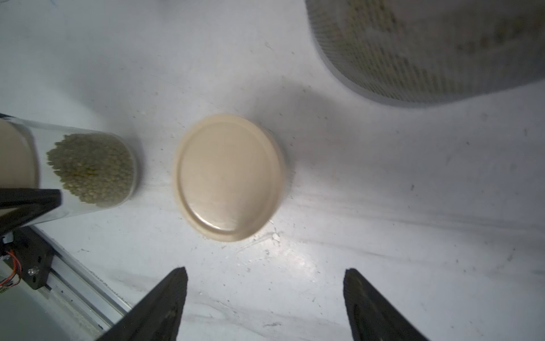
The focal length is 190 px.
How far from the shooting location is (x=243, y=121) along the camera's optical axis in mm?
119

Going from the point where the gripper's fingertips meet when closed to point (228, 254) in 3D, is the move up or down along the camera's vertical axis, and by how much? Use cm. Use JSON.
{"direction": "down", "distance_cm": 3.5}

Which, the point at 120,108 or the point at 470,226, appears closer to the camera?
the point at 470,226

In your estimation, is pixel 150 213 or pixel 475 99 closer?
pixel 475 99

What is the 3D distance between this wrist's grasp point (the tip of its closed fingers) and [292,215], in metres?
0.096

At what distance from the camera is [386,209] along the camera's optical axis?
0.165 m

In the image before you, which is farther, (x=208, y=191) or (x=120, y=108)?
(x=120, y=108)

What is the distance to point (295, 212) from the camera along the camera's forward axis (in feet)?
0.609

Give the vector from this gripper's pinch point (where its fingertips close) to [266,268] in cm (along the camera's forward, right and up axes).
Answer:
(10.2, 0.1, -4.4)

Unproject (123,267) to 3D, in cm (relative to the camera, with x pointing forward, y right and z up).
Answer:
(25.0, -18.4, -11.8)

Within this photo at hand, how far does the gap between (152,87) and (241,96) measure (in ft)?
0.365

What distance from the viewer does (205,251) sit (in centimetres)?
21.5

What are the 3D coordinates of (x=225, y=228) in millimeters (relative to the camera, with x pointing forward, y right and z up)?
(128, -26, -36)

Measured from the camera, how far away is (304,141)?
179 mm

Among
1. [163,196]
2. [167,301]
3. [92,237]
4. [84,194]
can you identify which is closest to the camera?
[167,301]

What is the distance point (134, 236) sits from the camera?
241 millimetres

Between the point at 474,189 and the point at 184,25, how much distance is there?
30.0cm

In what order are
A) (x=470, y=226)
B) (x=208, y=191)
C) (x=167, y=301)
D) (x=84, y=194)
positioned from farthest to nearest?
(x=84, y=194) > (x=470, y=226) > (x=208, y=191) > (x=167, y=301)

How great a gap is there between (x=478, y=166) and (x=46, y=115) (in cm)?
49.5

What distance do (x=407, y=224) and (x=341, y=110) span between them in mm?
107

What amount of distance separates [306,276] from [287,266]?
0.80 inches

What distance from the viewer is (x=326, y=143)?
174mm

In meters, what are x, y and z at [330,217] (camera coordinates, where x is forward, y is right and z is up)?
(0.178, 0.061, -0.041)

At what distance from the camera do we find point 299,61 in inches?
6.92

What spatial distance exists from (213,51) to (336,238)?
0.692ft

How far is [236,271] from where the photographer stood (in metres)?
0.207

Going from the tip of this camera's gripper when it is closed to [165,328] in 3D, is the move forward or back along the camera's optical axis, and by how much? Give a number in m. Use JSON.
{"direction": "back", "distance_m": 0.017}
